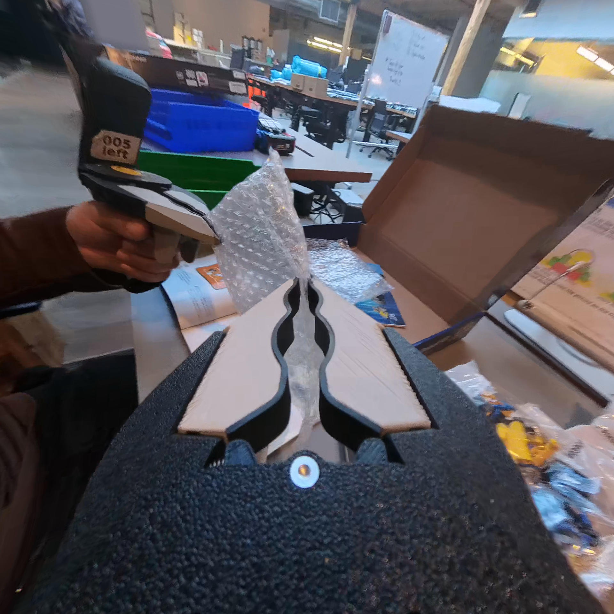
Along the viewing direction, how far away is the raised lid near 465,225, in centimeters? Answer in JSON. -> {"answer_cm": 45.3}
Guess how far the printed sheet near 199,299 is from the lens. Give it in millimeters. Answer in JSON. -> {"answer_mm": 357}
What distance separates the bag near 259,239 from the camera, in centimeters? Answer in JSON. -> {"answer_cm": 18.1}
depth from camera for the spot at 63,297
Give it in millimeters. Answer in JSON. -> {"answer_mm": 1229}
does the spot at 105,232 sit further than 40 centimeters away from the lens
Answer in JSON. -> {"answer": false}
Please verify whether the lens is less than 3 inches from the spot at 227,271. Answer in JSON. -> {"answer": false}
